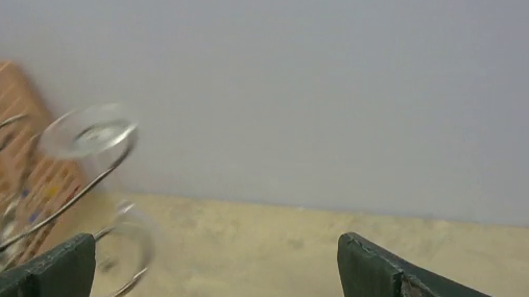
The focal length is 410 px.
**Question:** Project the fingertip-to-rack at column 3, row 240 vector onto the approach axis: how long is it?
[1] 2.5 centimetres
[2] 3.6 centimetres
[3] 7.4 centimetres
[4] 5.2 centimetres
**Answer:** [3] 7.4 centimetres

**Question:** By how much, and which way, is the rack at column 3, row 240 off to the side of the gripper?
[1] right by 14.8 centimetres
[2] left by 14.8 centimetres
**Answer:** [2] left by 14.8 centimetres

